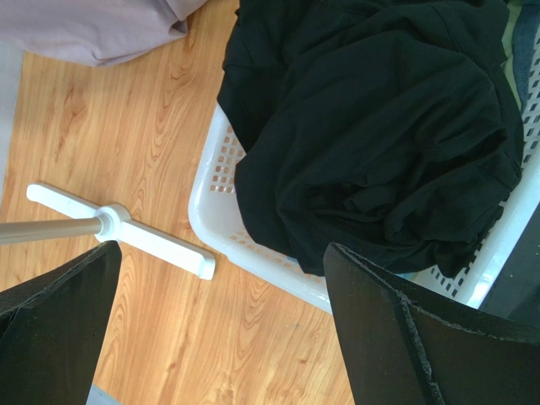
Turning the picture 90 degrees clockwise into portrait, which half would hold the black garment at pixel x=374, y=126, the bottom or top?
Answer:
Bottom.
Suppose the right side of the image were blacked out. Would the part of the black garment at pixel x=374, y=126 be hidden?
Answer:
Yes.
